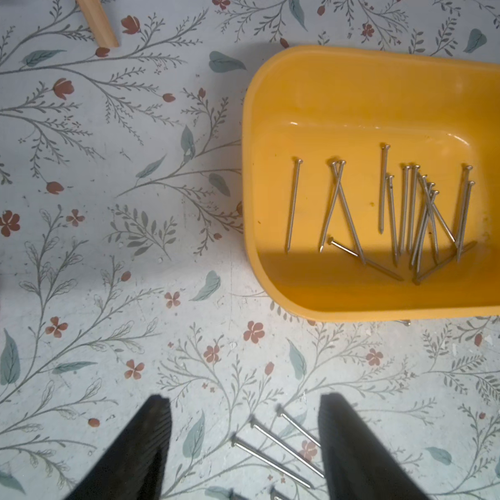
How long is a straight line from the fingertips to the nail near x=298, y=162? A rough figure will do. Tell me briefly.
=> Approximately 19 cm.
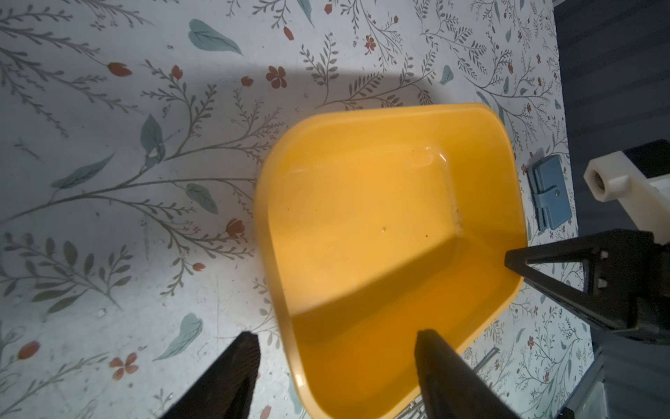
How long is a straight line from the fingertips to the shallow mustard-yellow plastic storage box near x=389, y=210? A rough figure will do. Tell me briefly.
=> Approximately 14 cm.
